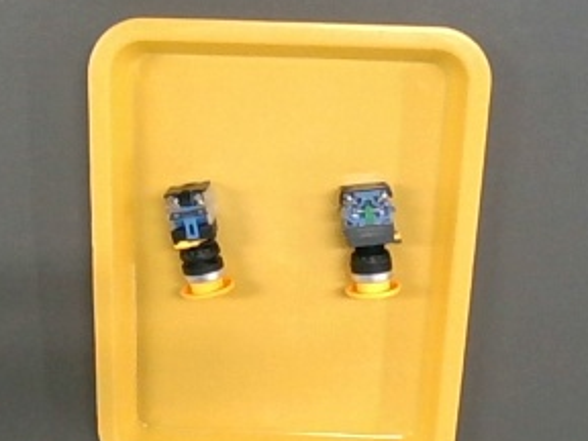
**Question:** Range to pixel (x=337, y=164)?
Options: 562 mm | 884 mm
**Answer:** 562 mm

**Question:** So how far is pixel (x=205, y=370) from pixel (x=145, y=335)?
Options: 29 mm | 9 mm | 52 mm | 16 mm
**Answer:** 52 mm

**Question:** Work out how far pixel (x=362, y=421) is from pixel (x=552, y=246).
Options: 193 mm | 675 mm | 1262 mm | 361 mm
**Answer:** 193 mm

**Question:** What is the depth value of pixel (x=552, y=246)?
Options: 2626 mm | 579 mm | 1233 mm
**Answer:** 579 mm

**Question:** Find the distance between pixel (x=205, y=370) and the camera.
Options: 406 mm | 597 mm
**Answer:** 597 mm

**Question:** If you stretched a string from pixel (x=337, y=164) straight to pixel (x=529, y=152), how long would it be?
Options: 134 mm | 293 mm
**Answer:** 134 mm

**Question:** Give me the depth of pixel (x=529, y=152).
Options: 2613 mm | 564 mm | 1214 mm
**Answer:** 564 mm

